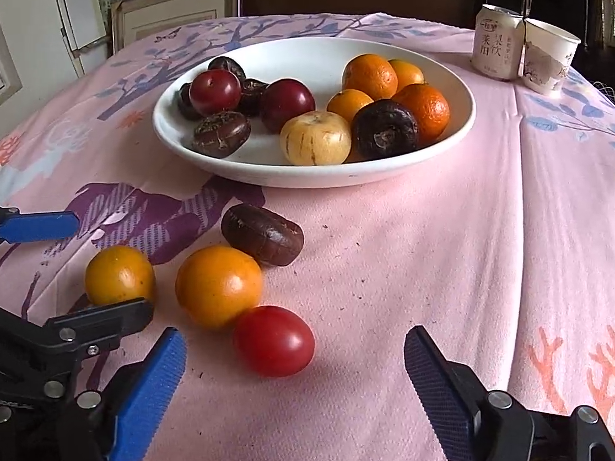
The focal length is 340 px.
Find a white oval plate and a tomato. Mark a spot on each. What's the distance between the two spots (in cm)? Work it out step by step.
White oval plate: pixel (317, 61), depth: about 32.7 cm
Tomato: pixel (277, 345), depth: about 12.1 cm
Difference across the image: about 23.3 cm
Depth difference = 32.7 - 12.1 = 20.6 cm
Straight-line distance = sqrt(difference across the image^2 + depth difference^2) = sqrt(23.3^2 + 20.6^2) = 31.1 cm
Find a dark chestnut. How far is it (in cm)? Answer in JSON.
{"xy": [219, 134], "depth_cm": 21.0}
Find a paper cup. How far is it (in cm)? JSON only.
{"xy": [549, 52], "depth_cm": 25.6}
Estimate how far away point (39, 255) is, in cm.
19.6
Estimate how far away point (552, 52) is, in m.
0.253
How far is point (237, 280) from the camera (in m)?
0.136
